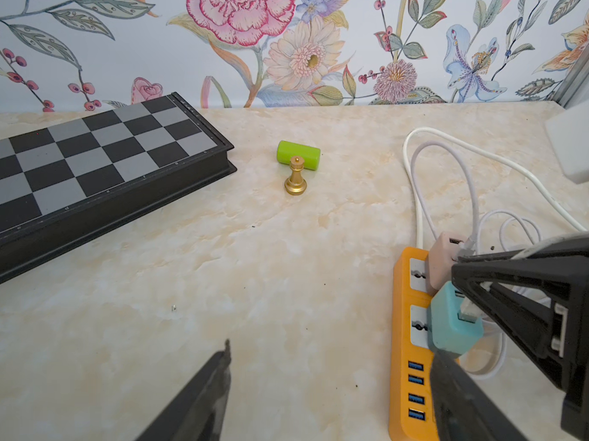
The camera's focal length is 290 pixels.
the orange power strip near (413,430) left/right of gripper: right
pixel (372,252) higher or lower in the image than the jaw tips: higher
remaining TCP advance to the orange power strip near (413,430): 0.049m
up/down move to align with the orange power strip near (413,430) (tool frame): 0.130m down
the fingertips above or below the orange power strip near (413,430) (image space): above
